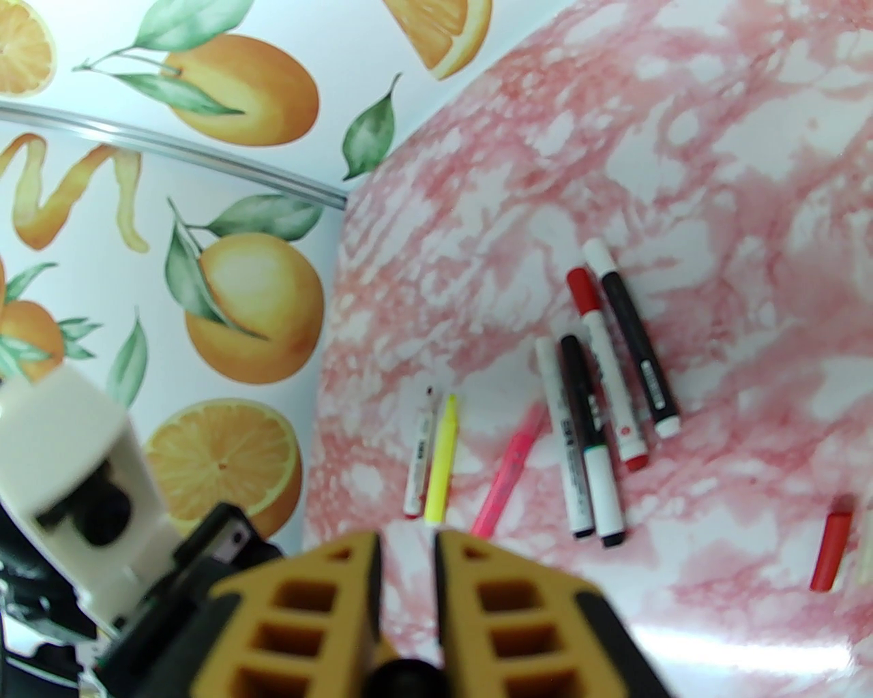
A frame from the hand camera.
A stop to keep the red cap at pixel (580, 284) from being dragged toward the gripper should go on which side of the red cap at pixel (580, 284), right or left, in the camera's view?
Left.

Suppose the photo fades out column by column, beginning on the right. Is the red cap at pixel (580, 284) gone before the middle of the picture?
Yes.

